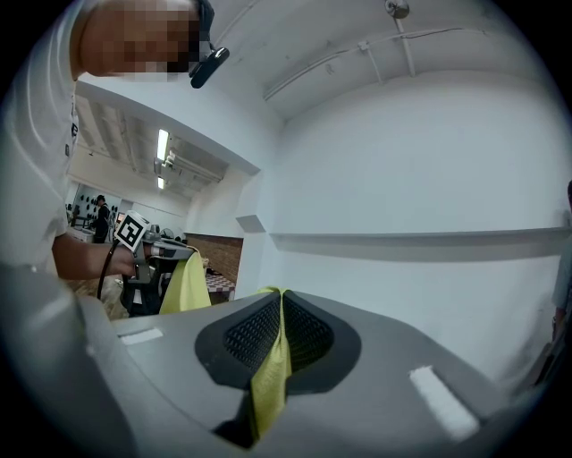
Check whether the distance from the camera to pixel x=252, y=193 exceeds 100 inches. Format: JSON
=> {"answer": false}
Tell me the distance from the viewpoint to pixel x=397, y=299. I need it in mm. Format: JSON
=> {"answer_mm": 619}
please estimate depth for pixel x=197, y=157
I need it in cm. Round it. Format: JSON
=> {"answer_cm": 291}
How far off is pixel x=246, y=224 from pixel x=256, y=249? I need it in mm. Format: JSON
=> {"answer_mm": 299}
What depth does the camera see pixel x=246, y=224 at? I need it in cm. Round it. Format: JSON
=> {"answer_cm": 143}
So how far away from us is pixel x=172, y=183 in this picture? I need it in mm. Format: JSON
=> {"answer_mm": 4319}
